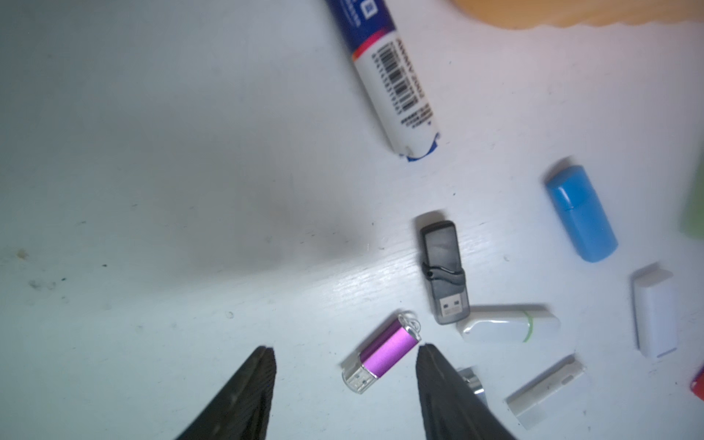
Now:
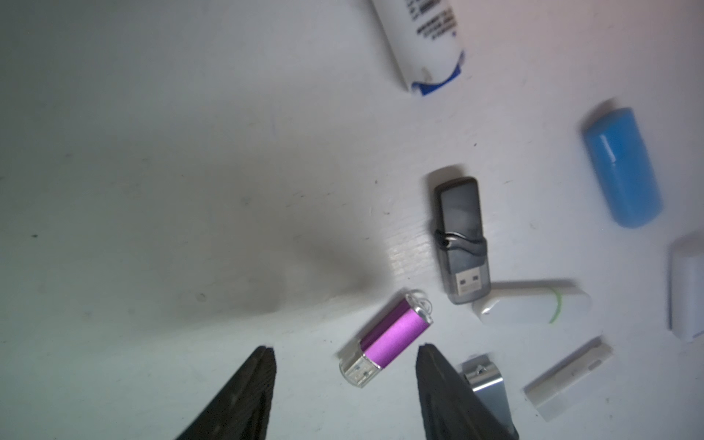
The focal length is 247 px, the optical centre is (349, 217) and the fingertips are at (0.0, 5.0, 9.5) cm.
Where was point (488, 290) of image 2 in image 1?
[468, 313]
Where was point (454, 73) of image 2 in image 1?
[432, 147]
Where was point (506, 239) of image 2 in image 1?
[484, 269]
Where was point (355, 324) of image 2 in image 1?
[355, 339]
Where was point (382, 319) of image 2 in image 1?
[378, 335]
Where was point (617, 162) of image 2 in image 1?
[574, 208]
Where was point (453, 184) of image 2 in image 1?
[435, 227]
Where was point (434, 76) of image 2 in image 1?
[415, 152]
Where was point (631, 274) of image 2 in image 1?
[597, 300]
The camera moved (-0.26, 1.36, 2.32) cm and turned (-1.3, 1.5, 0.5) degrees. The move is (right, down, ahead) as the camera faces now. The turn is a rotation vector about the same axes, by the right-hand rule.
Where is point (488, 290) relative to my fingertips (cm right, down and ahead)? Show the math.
In image 1: (468, 313)
Lens distortion: small
Without the rotation = (468, 313) rotated by (1.3, -1.5, -0.5) degrees = (460, 305)
Disparity in x = 460 - 488 = -28 px
Pixels from centre = 460 - 349 = 111 px
Depth = (focal length × move right - pixels from centre × move ahead) / disparity = (247 × (-0.26) - 111 × 2.32) / (-28) = (-64.22 - 257.52) / (-28) = -321.74 / (-28) = 11.5 cm
Right of the camera ≈ 6.5 cm
Down from the camera ≈ 3.2 cm
Offset = (right, down, depth) - fingertips = (6.5, 3.2, 11.5) - (0.0, 5.0, 9.5) = (6.5, -1.8, 2.0) cm
If I closed now, would that point be between the fingertips? no
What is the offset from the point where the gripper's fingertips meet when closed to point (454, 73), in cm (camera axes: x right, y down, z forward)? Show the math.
In image 1: (432, 147)
Lens distortion: small
Without the rotation = (432, 147) rotated by (1.3, -1.5, -0.5) degrees = (425, 141)
Disparity in y = 141 - 73 = 68 px
Pixels from centre = 141 - 217 = -76 px
Depth = (focal length × move down - pixels from centre × move ahead) / disparity = (247 × 1.36 - (-76) × 2.32) / 68 = (335.92 - (-176.32)) / 68 = 512.24 / 68 = 7.5 cm
Right of the camera ≈ 3.2 cm
Down from the camera ≈ -4.1 cm
Offset = (right, down, depth) - fingertips = (3.2, -4.1, 7.5) - (0.0, 5.0, 9.5) = (3.2, -9.1, -2.0) cm
If I closed now, would that point be between the fingertips? no
